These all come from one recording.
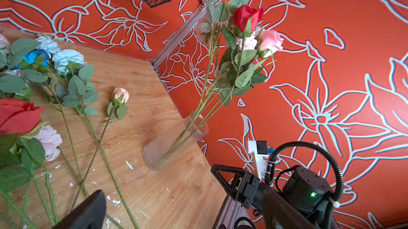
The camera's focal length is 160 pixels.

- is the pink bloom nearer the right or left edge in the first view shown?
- right
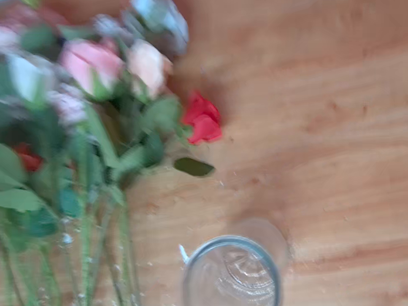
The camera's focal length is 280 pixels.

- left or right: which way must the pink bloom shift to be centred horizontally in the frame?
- right
